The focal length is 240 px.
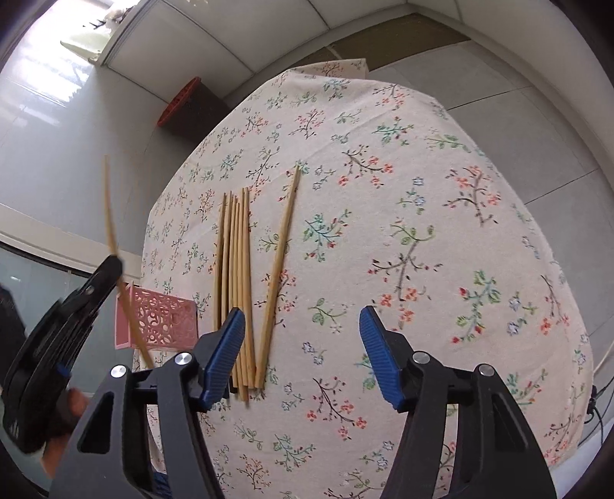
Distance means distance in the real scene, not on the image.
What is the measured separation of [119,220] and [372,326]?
0.77 meters

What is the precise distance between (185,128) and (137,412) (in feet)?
3.25

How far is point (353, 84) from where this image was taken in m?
0.24

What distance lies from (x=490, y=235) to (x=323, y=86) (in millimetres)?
279

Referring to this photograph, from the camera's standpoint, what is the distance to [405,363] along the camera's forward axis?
2.83 inches

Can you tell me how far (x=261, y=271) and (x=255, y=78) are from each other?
41.39 inches

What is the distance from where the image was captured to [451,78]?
423mm

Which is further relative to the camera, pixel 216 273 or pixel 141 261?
pixel 141 261

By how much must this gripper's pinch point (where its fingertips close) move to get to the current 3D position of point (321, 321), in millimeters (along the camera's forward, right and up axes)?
(66, 15, -21)

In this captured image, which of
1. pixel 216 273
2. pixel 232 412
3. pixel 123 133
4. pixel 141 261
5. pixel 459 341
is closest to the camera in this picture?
pixel 459 341

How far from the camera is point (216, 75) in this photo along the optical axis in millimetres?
788

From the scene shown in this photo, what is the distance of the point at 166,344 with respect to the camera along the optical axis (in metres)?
0.23

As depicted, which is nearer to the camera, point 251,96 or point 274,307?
point 274,307

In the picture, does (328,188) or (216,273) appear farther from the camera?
(216,273)

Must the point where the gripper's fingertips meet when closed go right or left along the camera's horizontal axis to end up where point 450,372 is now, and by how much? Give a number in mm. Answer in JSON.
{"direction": "right", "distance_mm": 53}

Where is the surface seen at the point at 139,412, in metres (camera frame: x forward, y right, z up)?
(0.051, -0.055, -0.053)

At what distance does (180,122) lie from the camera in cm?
72.0

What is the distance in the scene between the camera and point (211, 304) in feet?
0.92

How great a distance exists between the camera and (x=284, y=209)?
25.2 cm

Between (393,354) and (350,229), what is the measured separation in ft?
0.45

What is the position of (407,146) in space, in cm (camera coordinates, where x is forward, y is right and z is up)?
(18.9, 9.7, 10.0)

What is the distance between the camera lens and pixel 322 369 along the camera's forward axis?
0.18 meters

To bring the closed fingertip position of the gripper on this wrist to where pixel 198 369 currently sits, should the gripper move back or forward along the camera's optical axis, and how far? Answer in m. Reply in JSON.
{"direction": "back", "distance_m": 0.058}

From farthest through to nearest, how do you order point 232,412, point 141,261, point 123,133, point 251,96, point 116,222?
point 123,133
point 116,222
point 141,261
point 251,96
point 232,412

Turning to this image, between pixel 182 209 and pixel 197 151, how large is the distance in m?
0.12

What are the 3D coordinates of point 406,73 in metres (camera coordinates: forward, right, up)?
(0.508, 0.316, 0.548)

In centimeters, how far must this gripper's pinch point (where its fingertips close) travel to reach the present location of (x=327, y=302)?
7.0
